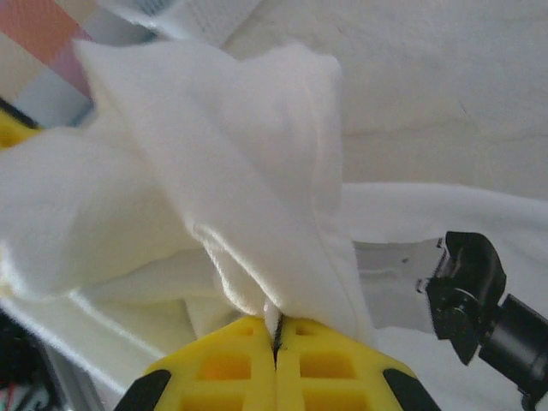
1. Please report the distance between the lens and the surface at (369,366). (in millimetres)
About 64 millimetres from the camera.
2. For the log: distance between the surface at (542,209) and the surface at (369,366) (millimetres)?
Roughly 262 millimetres in a straight line.
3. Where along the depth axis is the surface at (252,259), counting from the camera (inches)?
3 inches or so.
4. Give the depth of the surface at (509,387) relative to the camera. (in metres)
About 0.22 metres from the camera.
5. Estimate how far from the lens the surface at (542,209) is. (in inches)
Roughly 10 inches from the viewpoint.
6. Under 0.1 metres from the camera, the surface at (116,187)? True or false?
true
